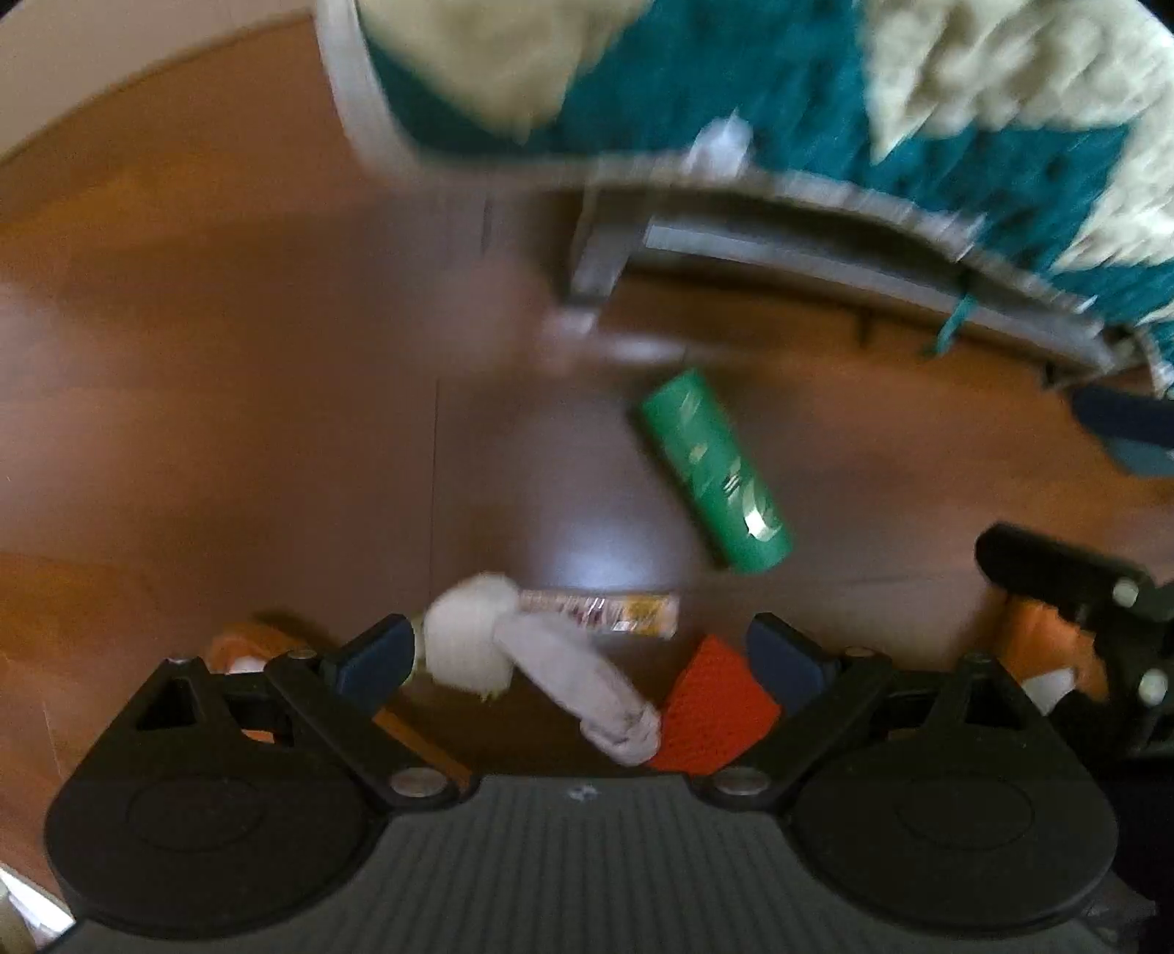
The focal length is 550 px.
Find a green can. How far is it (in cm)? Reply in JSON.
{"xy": [690, 428], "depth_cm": 33.9}
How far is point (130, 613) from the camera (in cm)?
31.5
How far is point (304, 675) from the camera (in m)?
0.09
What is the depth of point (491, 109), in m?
0.11
